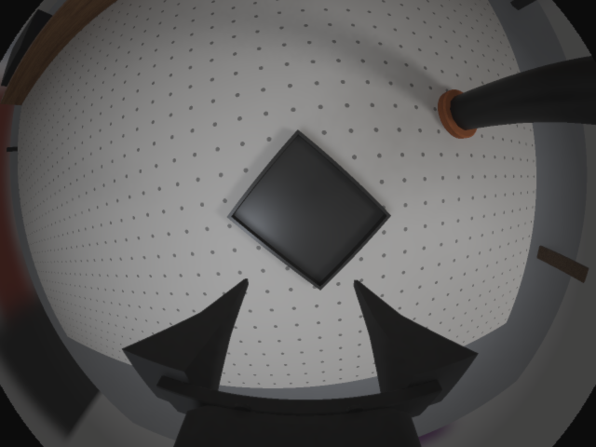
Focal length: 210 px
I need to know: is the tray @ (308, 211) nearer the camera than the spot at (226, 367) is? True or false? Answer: True
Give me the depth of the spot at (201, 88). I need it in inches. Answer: 10.4 inches
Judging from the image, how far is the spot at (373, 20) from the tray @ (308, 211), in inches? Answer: 14.6 inches
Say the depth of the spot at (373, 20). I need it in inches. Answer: 9.0 inches
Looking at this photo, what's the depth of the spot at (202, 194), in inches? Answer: 12.0 inches
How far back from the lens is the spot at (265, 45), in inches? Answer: 9.8 inches
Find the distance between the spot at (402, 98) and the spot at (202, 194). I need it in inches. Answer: 14.0 inches
